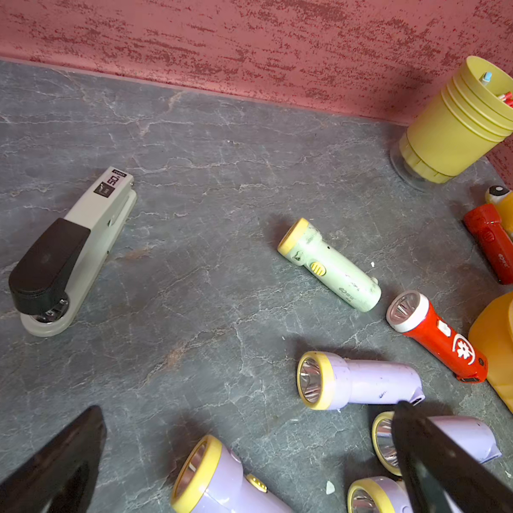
Relative to the hand, does the stapler at x=56, y=271 fall on the left or right? Hmm, left.
Tell me the sideways offset of the lilac flashlight at x=335, y=381 relative to the end effector. That's 7.3 cm right.
What depth would a depth sensor at the camera report for the lilac flashlight at x=335, y=381? Looks like 24.0 cm.
